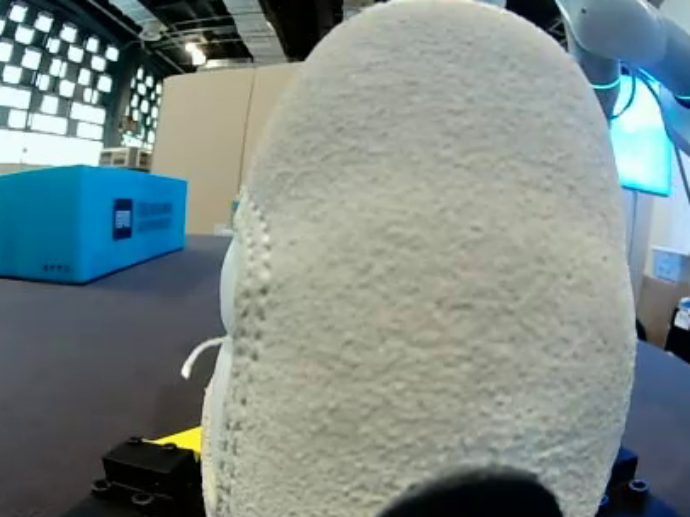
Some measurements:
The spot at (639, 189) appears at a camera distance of 134.7 cm.
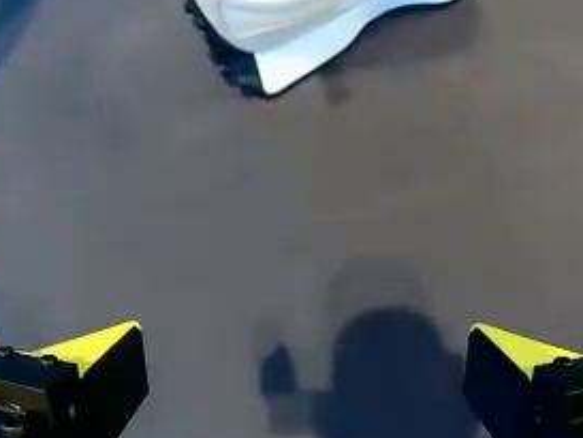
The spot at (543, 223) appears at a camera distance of 26.4 cm.
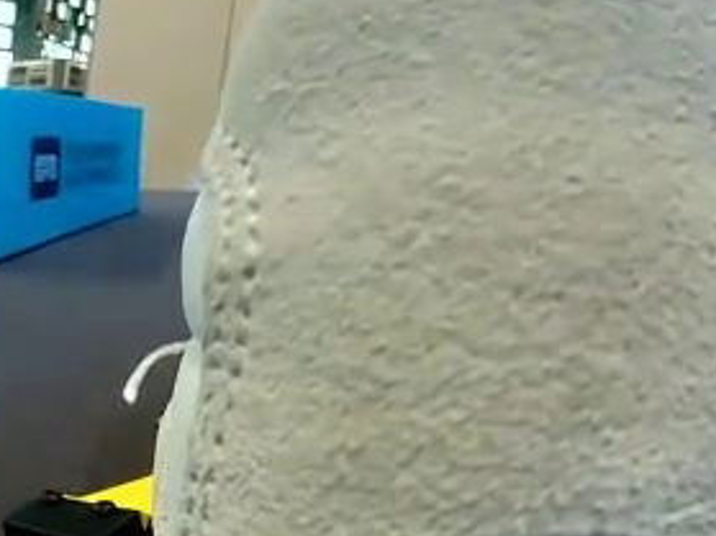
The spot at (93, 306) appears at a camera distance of 30.1 cm.
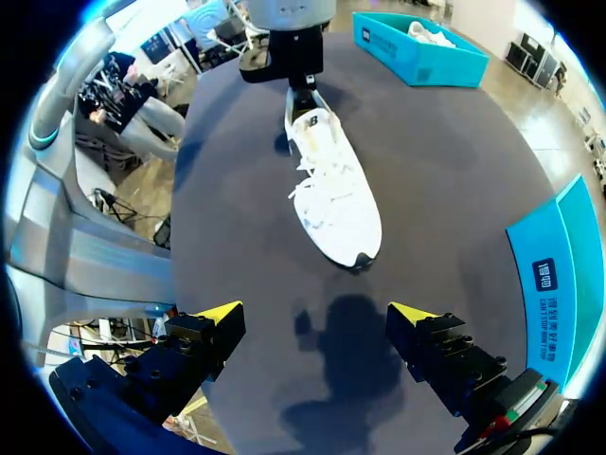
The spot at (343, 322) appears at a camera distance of 26.0 cm.
